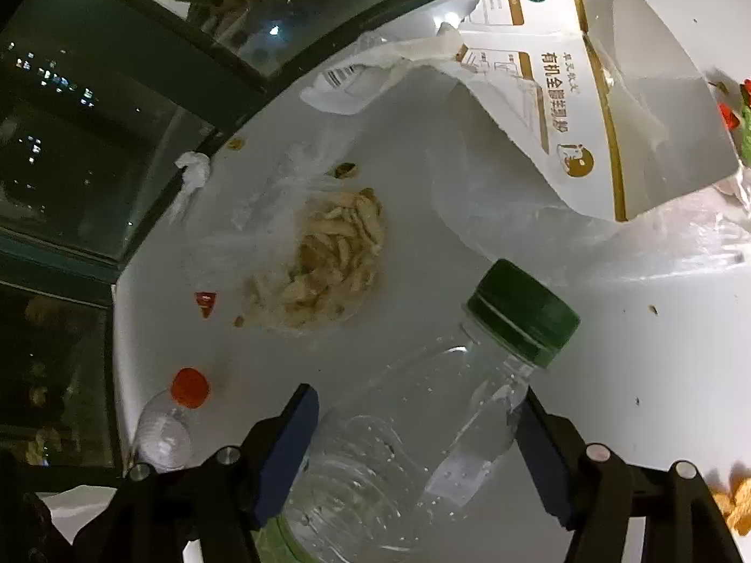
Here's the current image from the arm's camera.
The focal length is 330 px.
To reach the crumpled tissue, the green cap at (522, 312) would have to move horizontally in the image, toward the left.
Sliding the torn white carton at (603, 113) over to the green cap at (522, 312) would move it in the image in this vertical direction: down.
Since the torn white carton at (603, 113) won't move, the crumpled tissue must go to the right in the image to meet it.
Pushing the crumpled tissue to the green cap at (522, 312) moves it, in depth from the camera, closer
